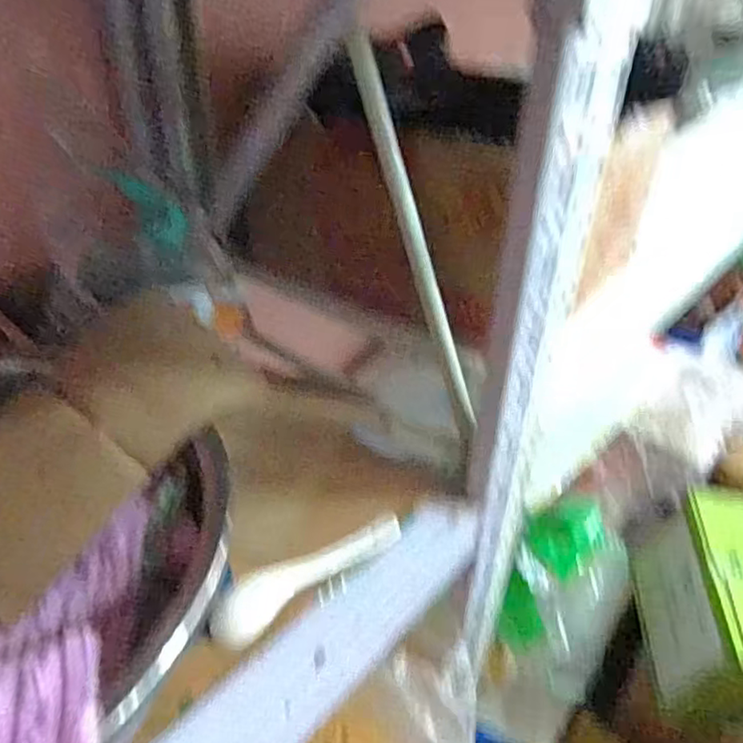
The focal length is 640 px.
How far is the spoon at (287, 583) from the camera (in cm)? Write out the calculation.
Opposite edges: (212, 641), (391, 515)
Real size parallel to the image plane ~ 17.0 cm
Size in the image = sqrt((391 - 212)**2 + (641 - 515)**2) = 219 px
Depth = focal length * real size / size in the image = 640 * 17.0 / 219 = 49.7 cm
